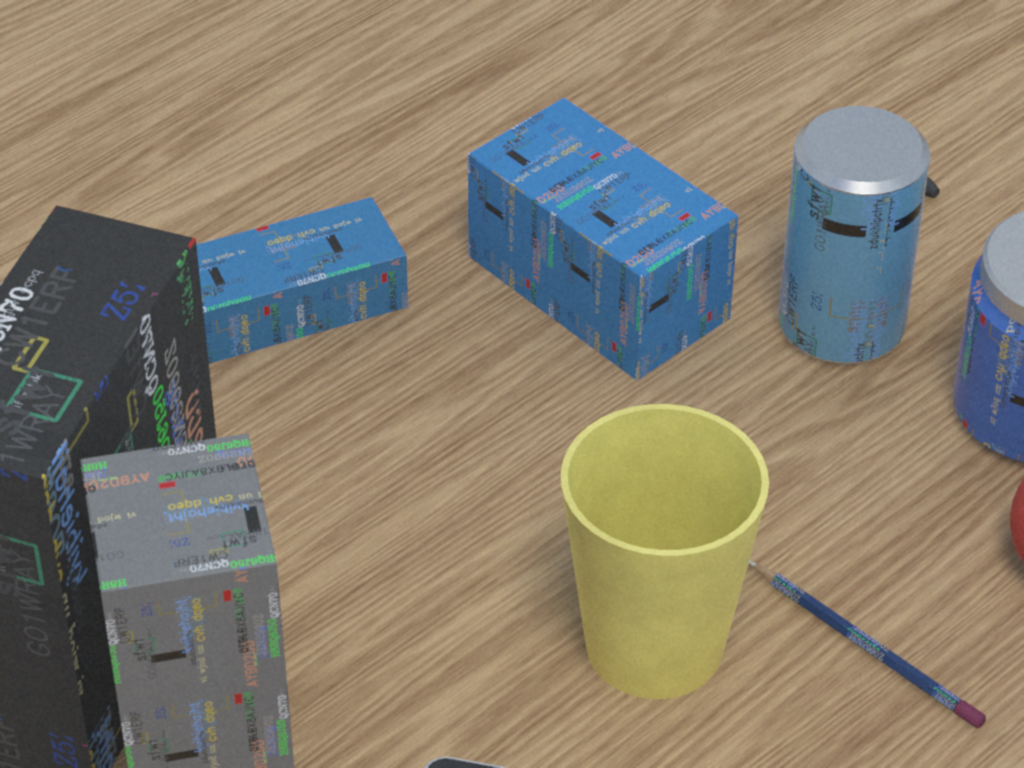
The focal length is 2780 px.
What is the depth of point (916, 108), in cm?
156.7
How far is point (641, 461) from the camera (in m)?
1.256
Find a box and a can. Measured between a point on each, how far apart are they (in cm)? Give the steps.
Box: pixel (601, 237), depth ≈ 138.1 cm
Can: pixel (852, 233), depth ≈ 135.3 cm
Gap across the image ≈ 12.1 cm
Depth gap = 138.1 − 135.3 = 2.8 cm
Distance = √(gap across the image² + depth gap²) = √(12.1² + 2.8²) = 12.4 cm
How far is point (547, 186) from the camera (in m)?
1.408
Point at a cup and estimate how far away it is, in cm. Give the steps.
Position in the image: (661, 504)
Opposite edges: (653, 404), (696, 688)
Size in the image = √((696 − 653)² + (688 − 404)²) = 287 px
Actual size ≈ 13.3 cm
Depth = focal length × actual size ÷ size in the image = 2780 × 13.3 ÷ 287 = 128.8 cm
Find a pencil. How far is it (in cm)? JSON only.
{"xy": [874, 647], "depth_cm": 127.9}
